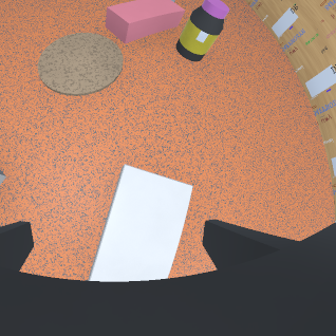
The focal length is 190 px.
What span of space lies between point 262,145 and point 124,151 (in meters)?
0.188

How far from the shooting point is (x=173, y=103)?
0.653 ft

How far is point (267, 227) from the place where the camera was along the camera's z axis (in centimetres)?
21.8

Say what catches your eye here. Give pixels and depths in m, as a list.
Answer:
- bottle (202, 29): 0.172 m
- coaster (80, 64): 0.165 m
- box (142, 227): 0.142 m

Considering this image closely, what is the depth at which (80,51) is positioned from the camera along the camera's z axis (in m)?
0.168

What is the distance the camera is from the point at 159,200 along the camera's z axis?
0.495 ft

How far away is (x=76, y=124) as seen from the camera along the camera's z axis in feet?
0.516

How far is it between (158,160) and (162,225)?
6.3 cm

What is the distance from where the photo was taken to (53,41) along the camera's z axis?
0.531ft

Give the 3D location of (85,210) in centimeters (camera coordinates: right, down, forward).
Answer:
(-7.0, 3.8, 14.7)

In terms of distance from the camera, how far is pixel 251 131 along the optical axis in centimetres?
23.6

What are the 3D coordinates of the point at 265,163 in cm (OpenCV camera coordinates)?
(13.5, -0.5, 23.5)

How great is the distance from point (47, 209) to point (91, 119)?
0.313 feet

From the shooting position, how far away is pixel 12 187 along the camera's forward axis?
12.5 cm

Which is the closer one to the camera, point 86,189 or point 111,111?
point 86,189

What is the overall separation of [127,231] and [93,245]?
1.48 inches
